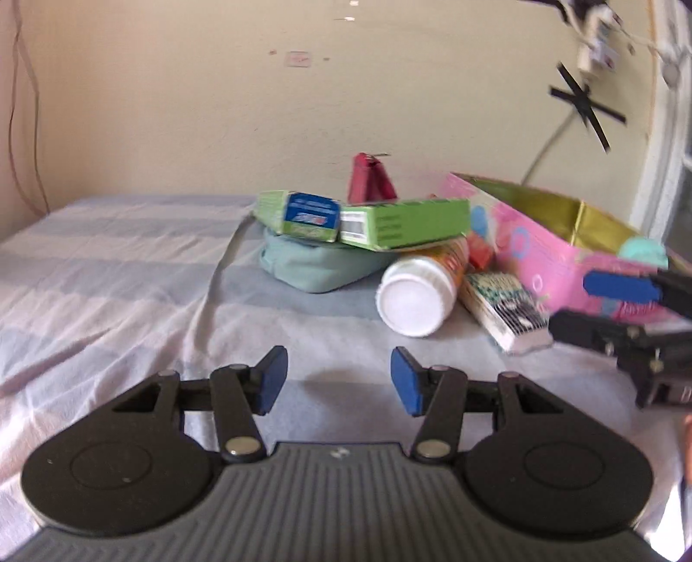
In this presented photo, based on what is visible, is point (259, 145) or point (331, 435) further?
point (259, 145)

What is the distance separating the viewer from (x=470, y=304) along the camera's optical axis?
0.769ft

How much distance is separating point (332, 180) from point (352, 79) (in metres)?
0.16

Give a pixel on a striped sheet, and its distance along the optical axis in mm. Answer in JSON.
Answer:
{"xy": [108, 268], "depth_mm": 251}

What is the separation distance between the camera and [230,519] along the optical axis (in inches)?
1.57

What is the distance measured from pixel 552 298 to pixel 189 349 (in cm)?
26.8

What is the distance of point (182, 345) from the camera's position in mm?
180

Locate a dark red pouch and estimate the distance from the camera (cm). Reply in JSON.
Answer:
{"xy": [372, 180], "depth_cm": 31.0}

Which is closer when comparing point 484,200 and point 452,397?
point 452,397

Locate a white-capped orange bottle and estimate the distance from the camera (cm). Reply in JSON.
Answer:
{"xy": [418, 290], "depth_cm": 19.2}

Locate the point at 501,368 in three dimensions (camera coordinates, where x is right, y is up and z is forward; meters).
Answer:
(0.108, -0.060, 0.188)

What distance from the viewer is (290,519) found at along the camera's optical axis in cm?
4.1

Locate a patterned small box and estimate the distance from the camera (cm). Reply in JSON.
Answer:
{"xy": [502, 303], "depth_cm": 21.6}

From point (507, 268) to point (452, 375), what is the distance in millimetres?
227

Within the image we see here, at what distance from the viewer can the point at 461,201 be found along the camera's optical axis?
0.672 feet

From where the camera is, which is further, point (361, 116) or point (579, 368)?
point (361, 116)

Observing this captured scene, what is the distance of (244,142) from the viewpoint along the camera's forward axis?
442 millimetres

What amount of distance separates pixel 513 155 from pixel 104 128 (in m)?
0.69

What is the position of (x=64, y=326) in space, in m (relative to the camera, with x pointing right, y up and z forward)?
(-0.205, -0.036, 0.176)

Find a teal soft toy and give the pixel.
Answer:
(642, 253)

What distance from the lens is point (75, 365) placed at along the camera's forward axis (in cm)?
14.7

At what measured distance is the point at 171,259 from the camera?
275 millimetres

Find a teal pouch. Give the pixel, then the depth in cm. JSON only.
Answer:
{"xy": [320, 266], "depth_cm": 23.4}
